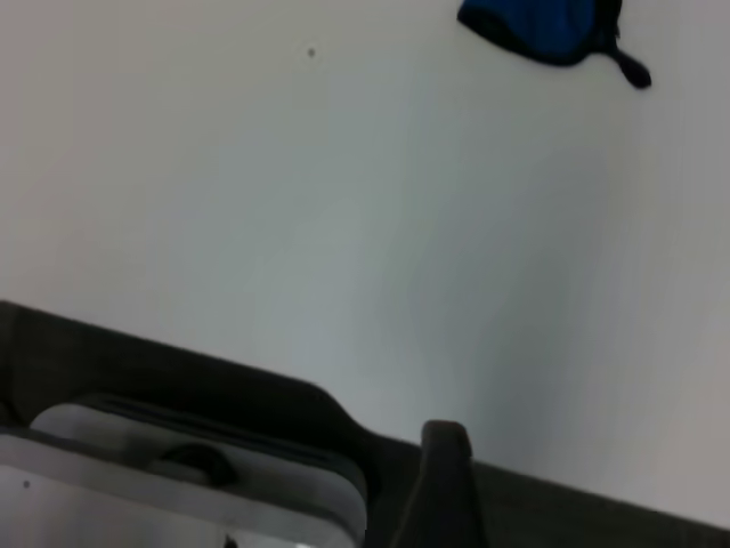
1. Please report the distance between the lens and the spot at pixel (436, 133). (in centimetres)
52 centimeters
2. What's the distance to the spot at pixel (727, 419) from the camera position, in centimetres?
51 centimeters
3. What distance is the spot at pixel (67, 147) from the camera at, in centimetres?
53 centimeters
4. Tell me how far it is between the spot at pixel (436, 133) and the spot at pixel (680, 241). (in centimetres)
19 centimeters
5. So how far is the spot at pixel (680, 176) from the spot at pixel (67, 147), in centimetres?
46 centimeters
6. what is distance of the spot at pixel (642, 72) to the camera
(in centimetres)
51 centimeters
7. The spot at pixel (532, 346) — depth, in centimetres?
52 centimeters
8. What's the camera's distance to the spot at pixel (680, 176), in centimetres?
51 centimeters
